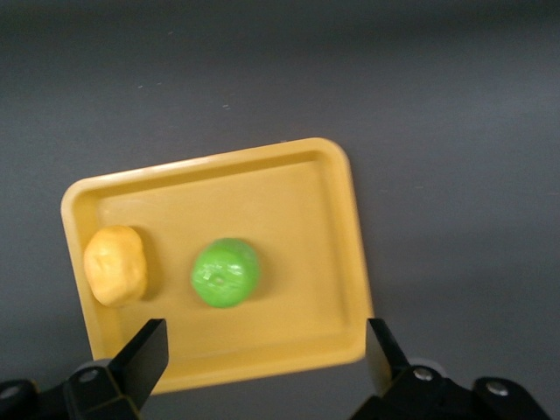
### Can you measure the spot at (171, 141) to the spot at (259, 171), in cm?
11.2

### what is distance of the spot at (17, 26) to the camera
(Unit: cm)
39.6

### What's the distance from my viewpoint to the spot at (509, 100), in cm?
40.4

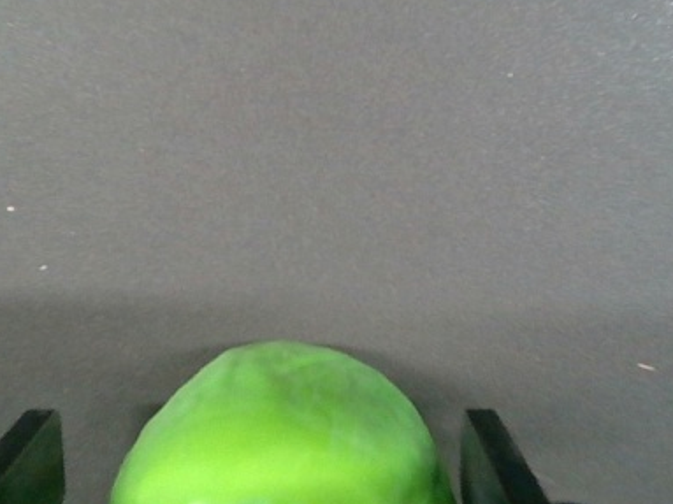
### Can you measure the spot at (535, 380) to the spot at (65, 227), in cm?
12.4

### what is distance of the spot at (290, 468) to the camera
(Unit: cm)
11.7

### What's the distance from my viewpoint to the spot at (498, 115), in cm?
17.1

